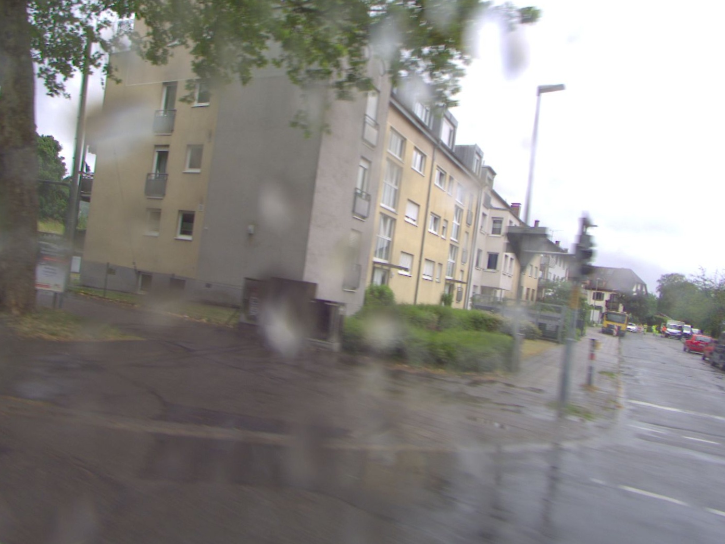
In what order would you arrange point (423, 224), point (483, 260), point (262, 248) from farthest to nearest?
1. point (483, 260)
2. point (423, 224)
3. point (262, 248)

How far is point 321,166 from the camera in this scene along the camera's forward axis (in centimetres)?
1710

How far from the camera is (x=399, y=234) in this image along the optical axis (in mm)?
26883

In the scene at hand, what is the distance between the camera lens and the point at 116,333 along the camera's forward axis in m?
8.74

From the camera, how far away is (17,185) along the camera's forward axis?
7.81 metres

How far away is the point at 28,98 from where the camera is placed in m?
7.95

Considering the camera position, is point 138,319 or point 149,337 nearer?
point 149,337

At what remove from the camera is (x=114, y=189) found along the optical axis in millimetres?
23366

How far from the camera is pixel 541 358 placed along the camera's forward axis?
59.6 feet

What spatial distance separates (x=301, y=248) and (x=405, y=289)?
40.4 feet

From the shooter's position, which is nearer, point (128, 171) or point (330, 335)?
point (330, 335)

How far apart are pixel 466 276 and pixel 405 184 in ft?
47.0

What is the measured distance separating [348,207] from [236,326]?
749cm

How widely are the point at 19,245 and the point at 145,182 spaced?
1563 cm

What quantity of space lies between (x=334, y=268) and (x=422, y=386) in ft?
26.1

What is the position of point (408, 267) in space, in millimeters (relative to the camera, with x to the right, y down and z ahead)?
(2500, -219, 28689)

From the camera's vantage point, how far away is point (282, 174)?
694 inches

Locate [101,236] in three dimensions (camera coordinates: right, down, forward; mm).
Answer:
(-12359, -1628, 23562)

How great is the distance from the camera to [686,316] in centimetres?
7952

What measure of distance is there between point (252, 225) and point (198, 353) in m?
10.0

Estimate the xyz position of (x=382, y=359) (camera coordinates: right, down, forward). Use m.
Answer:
(0.43, 1.86, 11.36)

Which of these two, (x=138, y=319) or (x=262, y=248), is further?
(x=262, y=248)

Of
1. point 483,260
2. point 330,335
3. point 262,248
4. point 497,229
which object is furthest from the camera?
point 497,229
